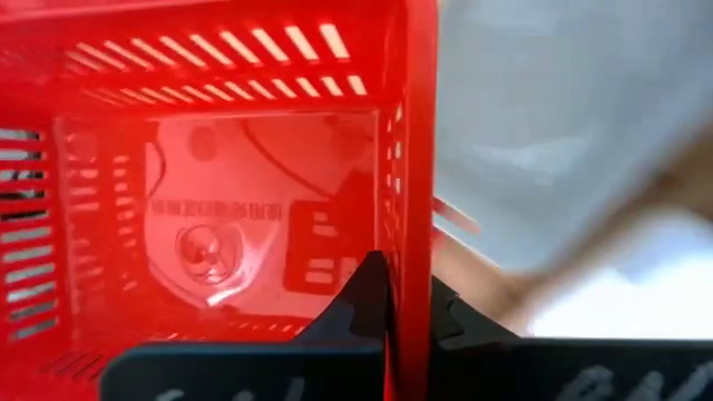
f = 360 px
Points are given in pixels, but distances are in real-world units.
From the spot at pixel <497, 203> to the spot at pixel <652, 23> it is 6 inches.
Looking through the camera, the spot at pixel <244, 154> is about 7 inches away.
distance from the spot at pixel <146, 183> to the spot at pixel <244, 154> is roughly 2 inches
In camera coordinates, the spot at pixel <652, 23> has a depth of 8 inches.
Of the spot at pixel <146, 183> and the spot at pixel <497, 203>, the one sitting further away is the spot at pixel <497, 203>.
